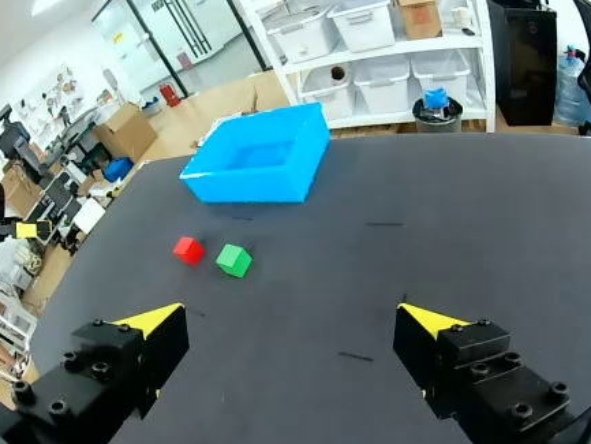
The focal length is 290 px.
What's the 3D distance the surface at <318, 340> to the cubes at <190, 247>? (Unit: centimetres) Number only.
24
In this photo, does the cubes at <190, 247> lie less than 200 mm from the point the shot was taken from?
no
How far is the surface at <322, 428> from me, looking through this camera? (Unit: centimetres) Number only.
21
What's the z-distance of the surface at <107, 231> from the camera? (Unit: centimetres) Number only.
63
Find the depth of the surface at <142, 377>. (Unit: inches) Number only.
3
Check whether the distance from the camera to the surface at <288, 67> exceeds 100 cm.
yes
